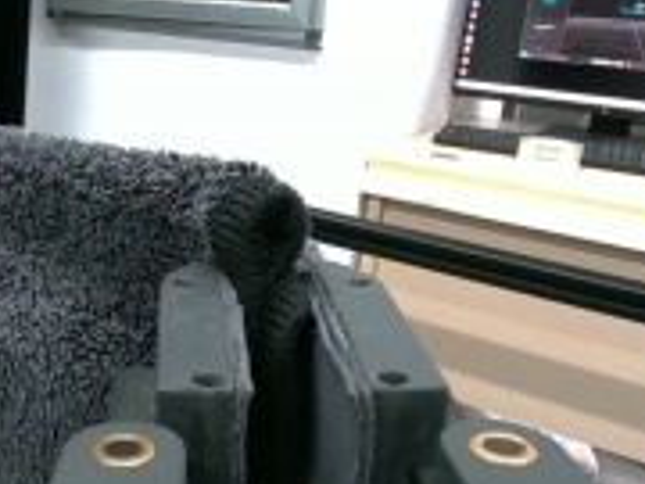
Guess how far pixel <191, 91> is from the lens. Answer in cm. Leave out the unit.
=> 150.8
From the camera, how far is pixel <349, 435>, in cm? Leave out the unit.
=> 8.3
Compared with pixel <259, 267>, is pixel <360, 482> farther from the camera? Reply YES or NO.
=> NO
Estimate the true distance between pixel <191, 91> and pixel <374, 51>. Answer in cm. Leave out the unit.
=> 36.1
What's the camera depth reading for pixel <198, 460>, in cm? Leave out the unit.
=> 7.5
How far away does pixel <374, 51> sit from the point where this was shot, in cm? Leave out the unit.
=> 139.3
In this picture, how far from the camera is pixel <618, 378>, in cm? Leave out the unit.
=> 132.9
